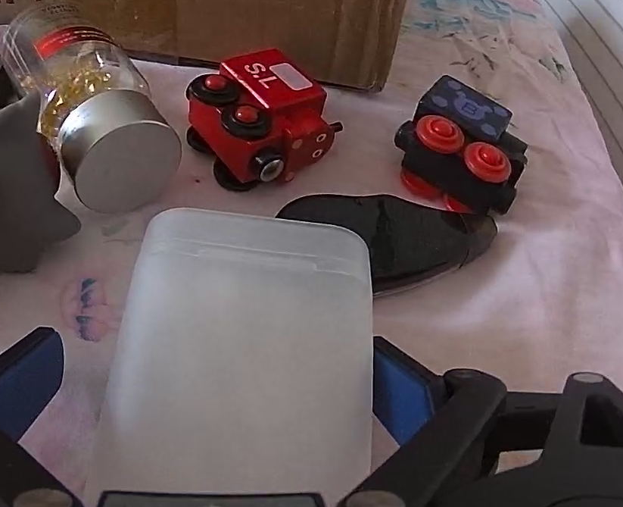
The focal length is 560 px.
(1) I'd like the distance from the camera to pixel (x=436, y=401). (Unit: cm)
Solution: 10.1 centimetres
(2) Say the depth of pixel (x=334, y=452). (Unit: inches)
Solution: 4.6 inches
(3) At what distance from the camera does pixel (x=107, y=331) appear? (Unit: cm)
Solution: 16.6 centimetres
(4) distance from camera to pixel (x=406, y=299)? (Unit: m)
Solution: 0.191 metres
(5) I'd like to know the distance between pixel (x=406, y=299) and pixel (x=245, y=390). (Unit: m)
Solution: 0.085 metres
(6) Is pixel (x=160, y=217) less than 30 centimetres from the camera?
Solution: yes
